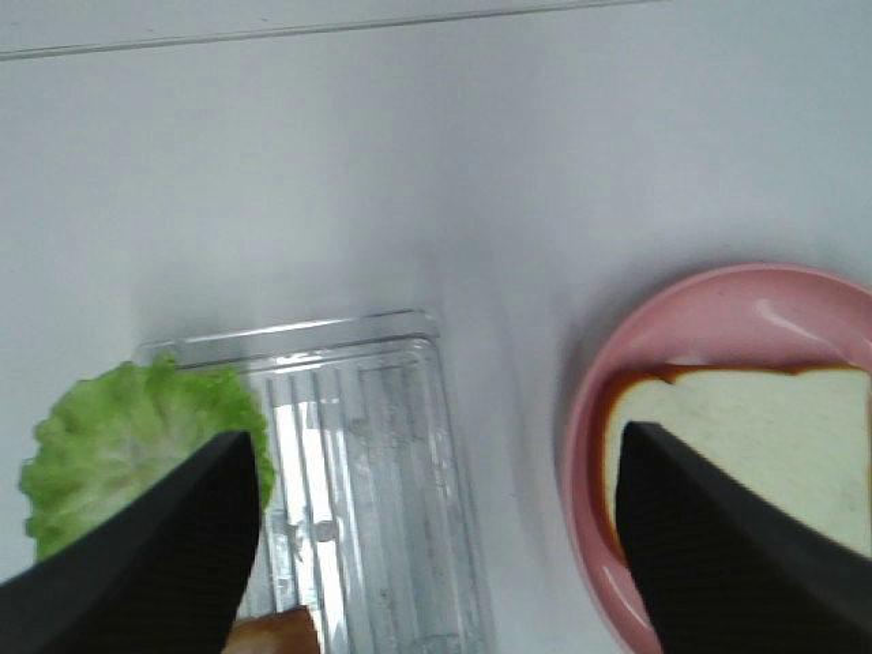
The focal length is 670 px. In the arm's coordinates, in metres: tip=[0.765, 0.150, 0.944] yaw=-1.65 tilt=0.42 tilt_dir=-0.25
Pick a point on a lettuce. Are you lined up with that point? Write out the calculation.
Lettuce: pixel (123, 428)
Spot straight below the gripper: (390, 384)
Offset right in the picture: about -0.105 m
Offset up in the picture: about -0.013 m
Picture right, in the arm's axes = (cos(yaw), sin(yaw)) = (cos(-1.65), sin(-1.65)) = (-0.079, -0.997)
Picture up, in the arm's axes = (-sin(yaw), cos(yaw)) = (0.997, -0.079)
Move = offset right * picture right + offset up * picture up = -0.105 * (-0.079, -0.997) + (-0.013) * (0.997, -0.079) = (-0.005, 0.106) m
New position = tip + move = (0.765, 0.150) + (-0.005, 0.106) = (0.760, 0.256) m
Distance to move = sqrt((-0.005)^2 + 0.106^2) = 0.106 m
Lined up (within 0.02 m)? 0.106 >= 0.02, so no
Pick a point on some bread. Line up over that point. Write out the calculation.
Bread: pixel (785, 432)
Spot straight below the gripper: (390, 384)
Offset right in the picture: about 0.183 m
Offset up in the picture: about -0.018 m
Picture right, in the arm's axes = (cos(yaw), sin(yaw)) = (cos(-1.65), sin(-1.65)) = (-0.079, -0.997)
Picture up, in the arm's axes = (-sin(yaw), cos(yaw)) = (0.997, -0.079)
Move = offset right * picture right + offset up * picture up = 0.183 * (-0.079, -0.997) + (-0.018) * (0.997, -0.079) = (-0.032, -0.181) m
New position = tip + move = (0.765, 0.150) + (-0.032, -0.181) = (0.733, -0.031) m
Distance to move = sqrt((-0.032)^2 + (-0.181)^2) = 0.184 m
Lined up to begin with (within 0.02 m)? 0.184 >= 0.02, so no
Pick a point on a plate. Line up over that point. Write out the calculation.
Plate: pixel (750, 314)
Spot straight below the gripper: (390, 384)
Offset right in the picture: about 0.180 m
Offset up in the picture: about 0.038 m
Picture right, in the arm's axes = (cos(yaw), sin(yaw)) = (cos(-1.65), sin(-1.65)) = (-0.079, -0.997)
Picture up, in the arm's axes = (-sin(yaw), cos(yaw)) = (0.997, -0.079)
Move = offset right * picture right + offset up * picture up = 0.180 * (-0.079, -0.997) + 0.038 * (0.997, -0.079) = (0.024, -0.182) m
New position = tip + move = (0.765, 0.150) + (0.024, -0.182) = (0.789, -0.032) m
Distance to move = sqrt(0.024^2 + (-0.182)^2) = 0.184 m
Lined up to begin with (within 0.02 m)? 0.184 >= 0.02, so no
